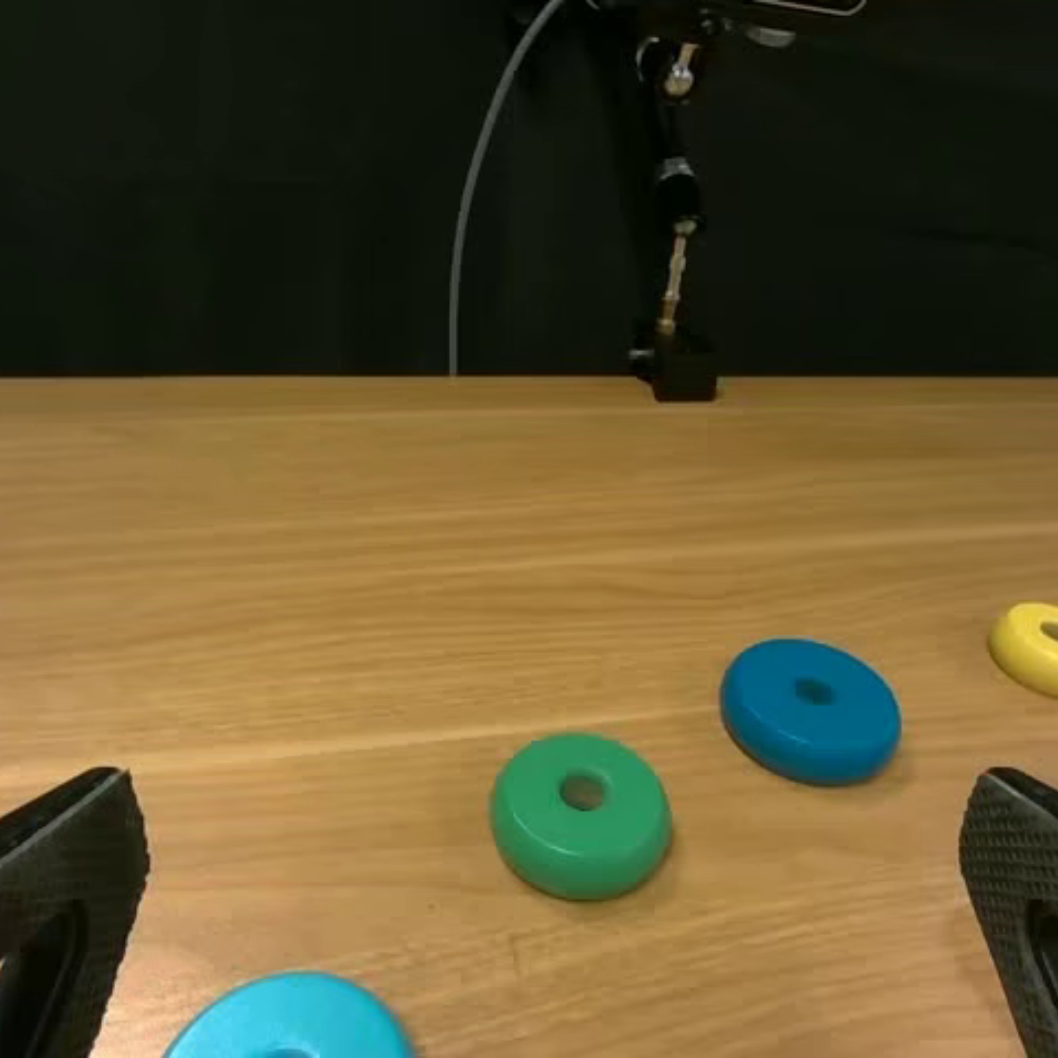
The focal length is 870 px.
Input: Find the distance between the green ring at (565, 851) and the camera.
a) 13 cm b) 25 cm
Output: b
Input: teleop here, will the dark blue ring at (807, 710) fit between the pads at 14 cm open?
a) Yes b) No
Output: a
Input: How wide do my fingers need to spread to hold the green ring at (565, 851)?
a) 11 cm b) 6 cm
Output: b
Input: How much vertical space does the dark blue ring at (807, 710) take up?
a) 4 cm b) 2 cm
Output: b
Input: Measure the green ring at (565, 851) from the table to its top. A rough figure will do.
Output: 2 cm
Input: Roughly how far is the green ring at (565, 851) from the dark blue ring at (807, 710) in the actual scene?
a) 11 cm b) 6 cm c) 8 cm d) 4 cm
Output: a
